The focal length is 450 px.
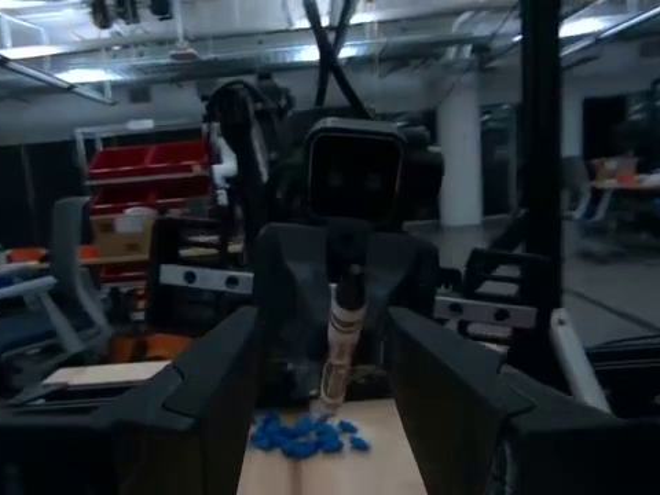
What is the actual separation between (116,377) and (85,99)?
15.905 ft

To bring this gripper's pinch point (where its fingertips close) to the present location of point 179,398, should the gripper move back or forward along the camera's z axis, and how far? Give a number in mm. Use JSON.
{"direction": "back", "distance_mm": 49}

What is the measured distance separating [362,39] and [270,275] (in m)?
4.79

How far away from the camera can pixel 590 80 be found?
5066 mm

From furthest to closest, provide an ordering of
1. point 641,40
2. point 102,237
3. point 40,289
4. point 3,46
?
point 641,40 → point 3,46 → point 102,237 → point 40,289

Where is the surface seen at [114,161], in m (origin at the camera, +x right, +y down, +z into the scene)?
(-1.754, -0.701, 3.479)

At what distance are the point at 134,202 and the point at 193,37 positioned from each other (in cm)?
173.1

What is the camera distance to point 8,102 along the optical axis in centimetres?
444.7

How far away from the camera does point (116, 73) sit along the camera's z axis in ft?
14.47

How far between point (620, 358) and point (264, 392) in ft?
1.60

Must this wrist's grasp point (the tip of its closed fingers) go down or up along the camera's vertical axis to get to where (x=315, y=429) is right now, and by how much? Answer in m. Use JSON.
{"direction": "down", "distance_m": 0.196}

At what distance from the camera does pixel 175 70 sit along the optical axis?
14.750 feet

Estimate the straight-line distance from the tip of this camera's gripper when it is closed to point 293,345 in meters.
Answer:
0.05

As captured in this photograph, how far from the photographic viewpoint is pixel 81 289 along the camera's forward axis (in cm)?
198.7

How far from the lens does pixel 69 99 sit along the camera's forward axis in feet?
14.87

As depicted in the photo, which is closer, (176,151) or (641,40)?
(176,151)

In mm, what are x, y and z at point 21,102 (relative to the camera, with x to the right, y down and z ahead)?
(-3304, -1557, 4463)

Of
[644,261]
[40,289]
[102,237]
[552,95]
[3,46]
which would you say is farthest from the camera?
[644,261]

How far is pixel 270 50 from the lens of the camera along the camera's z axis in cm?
435.9

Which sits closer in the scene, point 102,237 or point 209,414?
point 209,414

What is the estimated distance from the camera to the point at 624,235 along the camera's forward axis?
4744 millimetres

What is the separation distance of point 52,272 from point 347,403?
75.89 inches

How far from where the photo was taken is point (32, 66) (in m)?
4.26

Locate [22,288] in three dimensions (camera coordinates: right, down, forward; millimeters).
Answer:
(-1346, 177, 1823)

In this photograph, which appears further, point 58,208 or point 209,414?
point 58,208

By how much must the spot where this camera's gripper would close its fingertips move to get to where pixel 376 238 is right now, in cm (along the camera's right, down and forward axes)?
(1.9, -2.4, 8.4)

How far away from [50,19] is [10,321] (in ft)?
11.38
